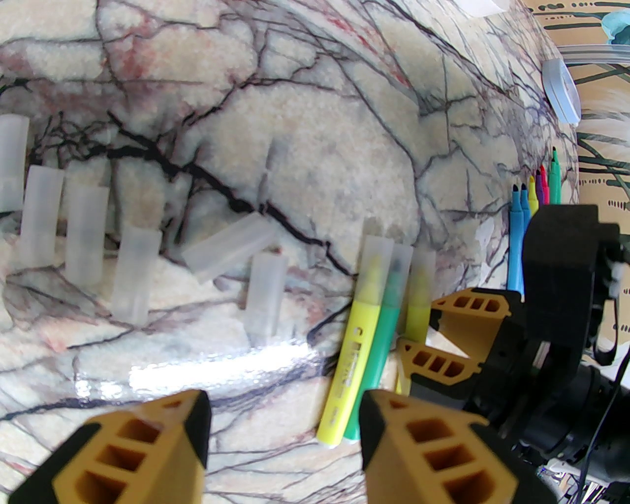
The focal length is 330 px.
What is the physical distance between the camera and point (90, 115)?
0.103m

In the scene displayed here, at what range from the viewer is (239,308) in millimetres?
144

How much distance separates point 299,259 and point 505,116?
0.257 meters

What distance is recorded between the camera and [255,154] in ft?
0.450

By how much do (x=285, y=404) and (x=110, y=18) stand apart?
208 mm

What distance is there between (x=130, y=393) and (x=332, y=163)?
0.145 m

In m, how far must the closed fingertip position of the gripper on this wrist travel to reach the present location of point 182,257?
0.066

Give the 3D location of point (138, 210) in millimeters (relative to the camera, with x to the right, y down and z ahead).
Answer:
(-57, -12, 118)

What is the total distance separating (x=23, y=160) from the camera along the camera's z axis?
88mm

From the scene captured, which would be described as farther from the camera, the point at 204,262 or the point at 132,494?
the point at 204,262

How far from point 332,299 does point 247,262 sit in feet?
0.171

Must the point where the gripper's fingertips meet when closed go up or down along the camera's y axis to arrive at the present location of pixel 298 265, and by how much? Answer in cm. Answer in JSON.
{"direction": "up", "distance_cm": 3.5}

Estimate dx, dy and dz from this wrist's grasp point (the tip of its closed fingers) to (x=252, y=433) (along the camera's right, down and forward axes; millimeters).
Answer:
(-13, 60, 66)

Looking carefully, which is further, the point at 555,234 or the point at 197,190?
the point at 197,190

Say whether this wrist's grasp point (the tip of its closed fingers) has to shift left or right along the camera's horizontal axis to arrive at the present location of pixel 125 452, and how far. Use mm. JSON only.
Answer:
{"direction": "left", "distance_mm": 31}

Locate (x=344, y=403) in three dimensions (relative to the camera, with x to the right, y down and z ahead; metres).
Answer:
(0.033, 0.092, 0.168)

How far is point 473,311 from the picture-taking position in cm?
17.2

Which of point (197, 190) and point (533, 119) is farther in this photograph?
point (533, 119)

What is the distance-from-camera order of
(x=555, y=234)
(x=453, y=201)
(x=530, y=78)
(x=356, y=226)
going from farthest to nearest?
(x=530, y=78) > (x=453, y=201) > (x=356, y=226) > (x=555, y=234)

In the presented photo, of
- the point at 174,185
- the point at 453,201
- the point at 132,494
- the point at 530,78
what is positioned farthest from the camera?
the point at 530,78

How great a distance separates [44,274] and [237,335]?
0.296ft

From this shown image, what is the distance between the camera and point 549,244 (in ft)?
0.275

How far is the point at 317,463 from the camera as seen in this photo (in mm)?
187

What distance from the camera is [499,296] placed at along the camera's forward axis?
0.167m

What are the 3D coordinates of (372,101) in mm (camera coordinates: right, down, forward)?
(47, -76, 163)

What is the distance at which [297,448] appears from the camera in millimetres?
175
